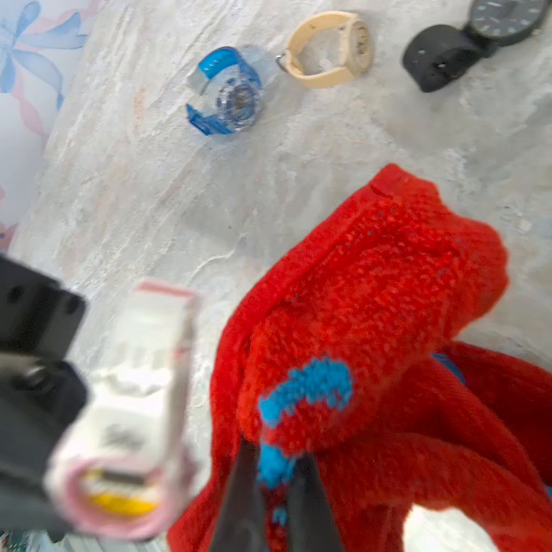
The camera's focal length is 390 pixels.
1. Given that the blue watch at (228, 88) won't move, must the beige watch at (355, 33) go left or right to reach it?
left
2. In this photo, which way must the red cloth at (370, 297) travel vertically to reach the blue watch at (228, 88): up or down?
up
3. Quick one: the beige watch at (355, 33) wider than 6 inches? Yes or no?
No.
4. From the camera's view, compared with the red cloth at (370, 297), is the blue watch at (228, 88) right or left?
left
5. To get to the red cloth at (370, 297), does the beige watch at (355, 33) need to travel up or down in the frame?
down
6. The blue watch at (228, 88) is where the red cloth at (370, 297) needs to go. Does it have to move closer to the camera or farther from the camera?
farther
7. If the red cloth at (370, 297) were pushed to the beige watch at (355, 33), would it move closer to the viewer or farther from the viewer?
farther
